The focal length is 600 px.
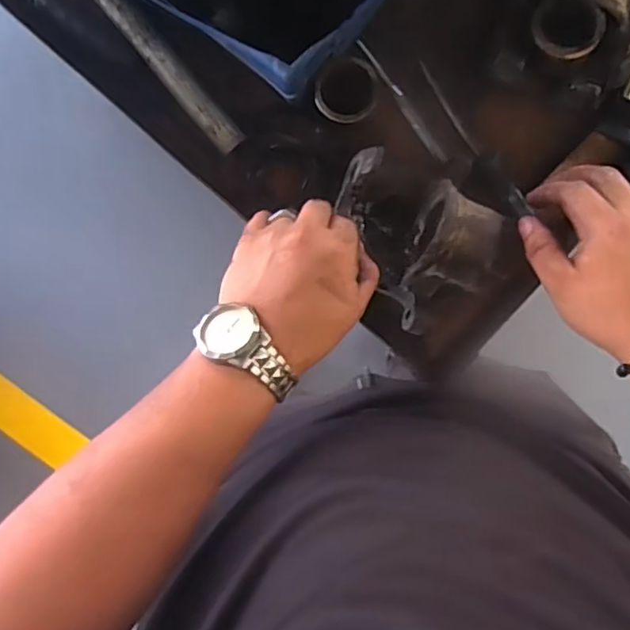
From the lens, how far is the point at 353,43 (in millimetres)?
482

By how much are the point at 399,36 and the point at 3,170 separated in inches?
42.86

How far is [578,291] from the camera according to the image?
0.396m

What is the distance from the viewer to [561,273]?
1.322 ft

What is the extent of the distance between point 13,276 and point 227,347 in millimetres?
1208

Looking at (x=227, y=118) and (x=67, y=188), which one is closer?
(x=227, y=118)

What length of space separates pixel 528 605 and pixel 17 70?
139.8 cm

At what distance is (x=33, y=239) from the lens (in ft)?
4.507

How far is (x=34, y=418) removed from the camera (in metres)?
1.444

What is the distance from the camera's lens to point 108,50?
1.562 ft

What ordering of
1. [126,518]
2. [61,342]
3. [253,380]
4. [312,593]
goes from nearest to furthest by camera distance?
[312,593] → [126,518] → [253,380] → [61,342]

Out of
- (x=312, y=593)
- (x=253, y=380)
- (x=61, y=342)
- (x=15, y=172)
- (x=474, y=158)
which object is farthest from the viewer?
(x=61, y=342)

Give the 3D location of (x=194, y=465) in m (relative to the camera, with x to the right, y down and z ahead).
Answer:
(-0.067, 0.082, 0.338)

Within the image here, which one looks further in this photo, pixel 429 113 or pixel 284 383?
pixel 429 113

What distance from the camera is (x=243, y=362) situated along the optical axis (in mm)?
359

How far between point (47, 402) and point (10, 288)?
294mm

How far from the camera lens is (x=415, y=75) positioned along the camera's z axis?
1.656ft

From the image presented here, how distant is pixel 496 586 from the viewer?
0.249 meters

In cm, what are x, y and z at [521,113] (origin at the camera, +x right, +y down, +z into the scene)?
(17.6, -17.2, 50.9)

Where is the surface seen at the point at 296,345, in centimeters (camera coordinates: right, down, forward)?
(-1.2, 1.8, 37.4)

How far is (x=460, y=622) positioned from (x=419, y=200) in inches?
12.84

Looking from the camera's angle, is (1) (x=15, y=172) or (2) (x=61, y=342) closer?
(1) (x=15, y=172)

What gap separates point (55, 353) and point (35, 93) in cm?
61.5
